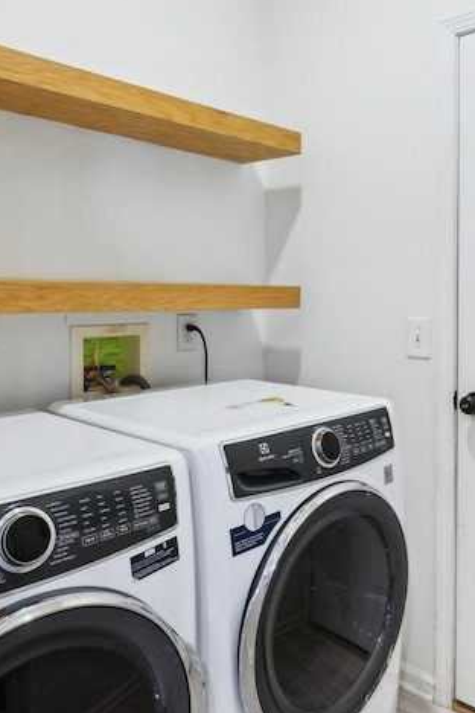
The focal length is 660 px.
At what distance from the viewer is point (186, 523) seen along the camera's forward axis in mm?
1287

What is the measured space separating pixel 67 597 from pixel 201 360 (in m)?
1.29

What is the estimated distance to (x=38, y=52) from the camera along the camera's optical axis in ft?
6.03

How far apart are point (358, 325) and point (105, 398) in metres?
0.83

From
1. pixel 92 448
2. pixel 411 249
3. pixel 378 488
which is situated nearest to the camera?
pixel 92 448

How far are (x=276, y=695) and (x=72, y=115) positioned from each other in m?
1.48

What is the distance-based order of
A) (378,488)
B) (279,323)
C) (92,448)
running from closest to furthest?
1. (92,448)
2. (378,488)
3. (279,323)

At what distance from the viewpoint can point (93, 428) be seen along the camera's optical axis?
157cm

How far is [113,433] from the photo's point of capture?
1536 millimetres

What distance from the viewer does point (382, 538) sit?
1672 millimetres

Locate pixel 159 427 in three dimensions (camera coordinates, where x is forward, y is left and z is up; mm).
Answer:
(1525, 167, -149)

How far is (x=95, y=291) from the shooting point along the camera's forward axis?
5.80 ft

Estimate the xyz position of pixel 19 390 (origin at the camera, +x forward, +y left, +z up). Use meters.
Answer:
(1.91, 0.59, -0.08)

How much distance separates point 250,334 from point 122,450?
1174 mm

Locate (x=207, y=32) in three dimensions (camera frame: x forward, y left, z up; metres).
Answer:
(2.21, 0.10, 1.13)

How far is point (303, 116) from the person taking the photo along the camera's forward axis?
228cm

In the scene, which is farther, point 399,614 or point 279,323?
point 279,323

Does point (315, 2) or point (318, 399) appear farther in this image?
point (315, 2)

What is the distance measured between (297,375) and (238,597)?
114 centimetres

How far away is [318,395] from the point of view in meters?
1.88

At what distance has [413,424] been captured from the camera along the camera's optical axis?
2038 millimetres

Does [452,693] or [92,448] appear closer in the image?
[92,448]

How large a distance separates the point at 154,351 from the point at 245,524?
3.09ft
